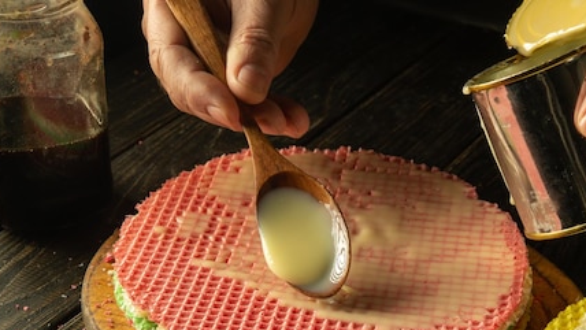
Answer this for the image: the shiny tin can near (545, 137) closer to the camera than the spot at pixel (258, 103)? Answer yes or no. yes
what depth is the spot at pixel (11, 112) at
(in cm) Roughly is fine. about 103 centimetres
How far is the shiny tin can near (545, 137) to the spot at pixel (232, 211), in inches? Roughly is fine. about 9 inches
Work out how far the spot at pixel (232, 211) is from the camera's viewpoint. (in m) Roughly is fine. about 1.02 metres
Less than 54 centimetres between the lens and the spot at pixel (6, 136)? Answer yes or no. no
